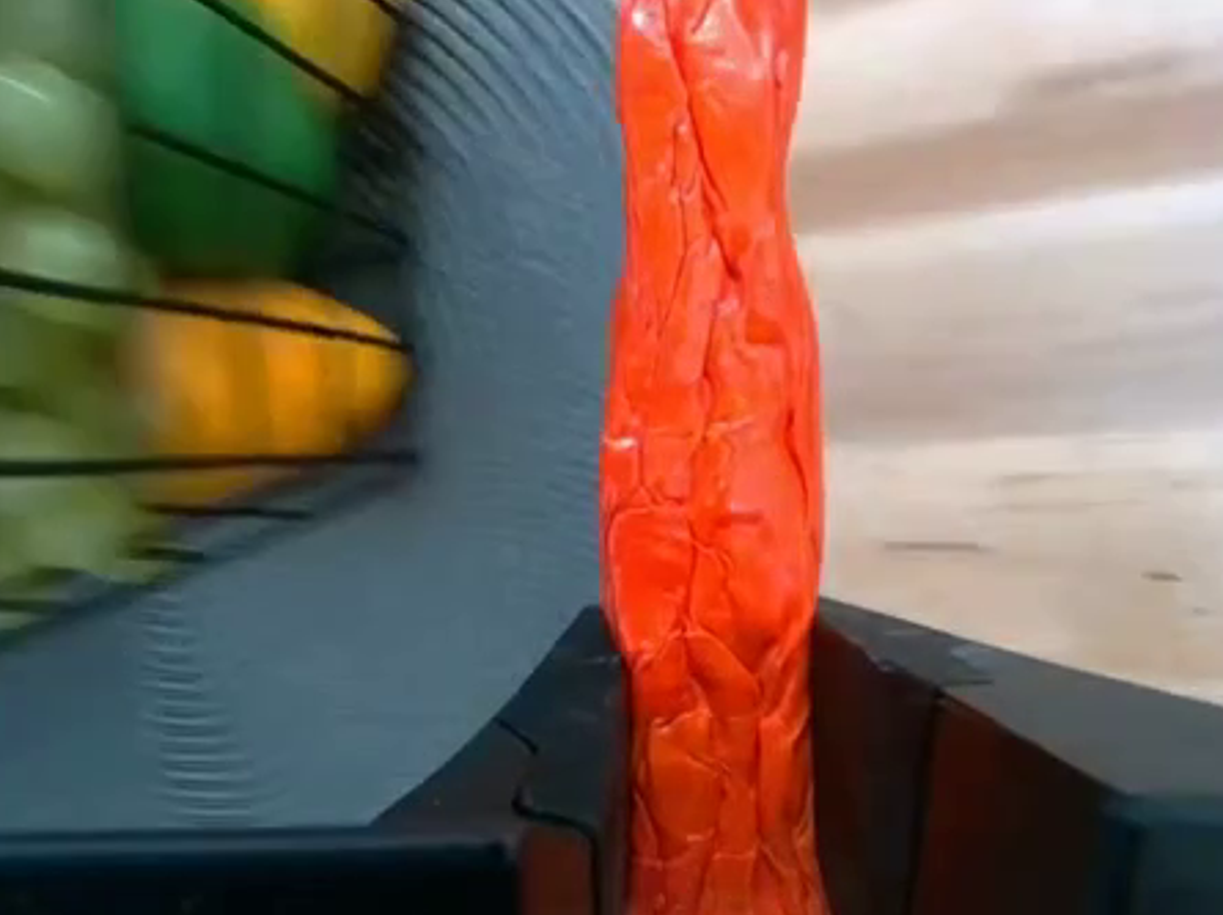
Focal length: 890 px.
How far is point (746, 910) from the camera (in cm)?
8.3
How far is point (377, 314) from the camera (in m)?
0.22
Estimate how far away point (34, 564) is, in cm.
15.9
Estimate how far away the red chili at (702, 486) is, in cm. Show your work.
True size ≈ 2.2 cm
Edge pixels: (601, 491), (824, 482)
Size in pixels = √((824 − 601)² + (491 − 482)²) = 223 px
Depth = focal length × true size / size in pixels = 890 × 2.2 / 223 = 8.8 cm
